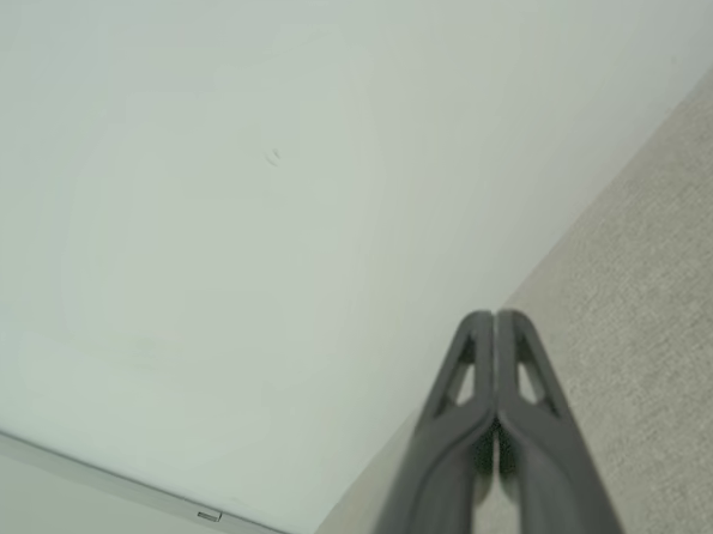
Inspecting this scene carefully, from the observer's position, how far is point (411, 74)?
0.58 m

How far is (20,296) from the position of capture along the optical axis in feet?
2.78

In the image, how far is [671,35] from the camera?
1.658 ft

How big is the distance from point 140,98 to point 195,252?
0.588ft

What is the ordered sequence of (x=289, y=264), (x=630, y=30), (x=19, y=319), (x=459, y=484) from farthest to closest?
(x=19, y=319)
(x=289, y=264)
(x=630, y=30)
(x=459, y=484)

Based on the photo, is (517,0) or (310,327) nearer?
(517,0)

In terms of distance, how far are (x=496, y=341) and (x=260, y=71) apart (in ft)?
1.88

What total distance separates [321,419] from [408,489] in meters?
0.82

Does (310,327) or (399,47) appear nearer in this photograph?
(399,47)

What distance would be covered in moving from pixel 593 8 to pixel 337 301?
43.4cm

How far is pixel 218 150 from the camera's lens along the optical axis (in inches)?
26.57

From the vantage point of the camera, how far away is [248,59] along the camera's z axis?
0.61 meters

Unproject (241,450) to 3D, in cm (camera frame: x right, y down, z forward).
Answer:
(-17.1, 27.9, 93.9)

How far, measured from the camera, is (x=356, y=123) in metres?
0.62

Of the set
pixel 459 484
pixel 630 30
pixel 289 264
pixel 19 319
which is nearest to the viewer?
pixel 459 484

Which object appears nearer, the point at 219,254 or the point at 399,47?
the point at 399,47

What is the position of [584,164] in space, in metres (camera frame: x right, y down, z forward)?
(0.235, -0.109, 0.588)

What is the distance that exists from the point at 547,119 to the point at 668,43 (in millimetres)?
131

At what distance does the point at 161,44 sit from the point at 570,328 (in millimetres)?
496

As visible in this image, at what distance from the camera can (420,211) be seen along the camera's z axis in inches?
25.90

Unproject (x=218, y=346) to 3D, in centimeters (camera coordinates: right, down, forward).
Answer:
(-17.6, 10.5, 82.8)

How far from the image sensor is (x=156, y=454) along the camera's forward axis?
977 mm

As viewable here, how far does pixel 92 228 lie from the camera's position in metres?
0.77
